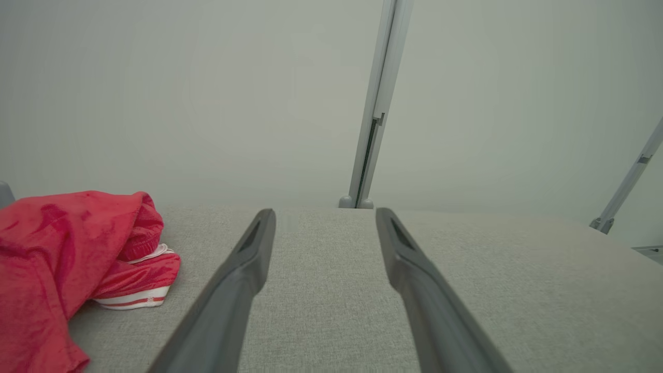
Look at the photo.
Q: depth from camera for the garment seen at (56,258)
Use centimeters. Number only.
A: 18.6
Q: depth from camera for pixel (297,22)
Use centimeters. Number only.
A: 58.1
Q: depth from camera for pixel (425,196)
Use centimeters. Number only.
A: 83.8
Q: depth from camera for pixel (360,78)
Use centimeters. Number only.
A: 65.8
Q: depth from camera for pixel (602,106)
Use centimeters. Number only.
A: 76.3
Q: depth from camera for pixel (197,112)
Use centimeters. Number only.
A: 63.9
